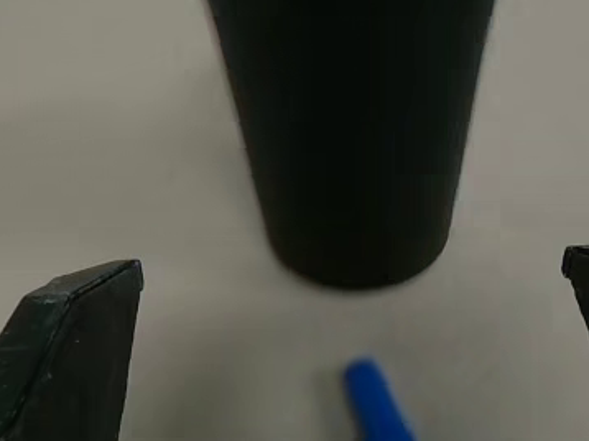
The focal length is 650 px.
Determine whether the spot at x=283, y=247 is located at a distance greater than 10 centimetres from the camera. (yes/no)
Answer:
yes
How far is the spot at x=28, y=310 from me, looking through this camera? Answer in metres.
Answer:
approx. 0.075 metres
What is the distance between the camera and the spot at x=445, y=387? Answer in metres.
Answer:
approx. 0.162 metres
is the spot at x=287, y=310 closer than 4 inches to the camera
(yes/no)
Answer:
no
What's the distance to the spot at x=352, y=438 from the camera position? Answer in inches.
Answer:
approx. 6.2 inches
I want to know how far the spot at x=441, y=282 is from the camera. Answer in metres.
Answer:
approx. 0.187 metres
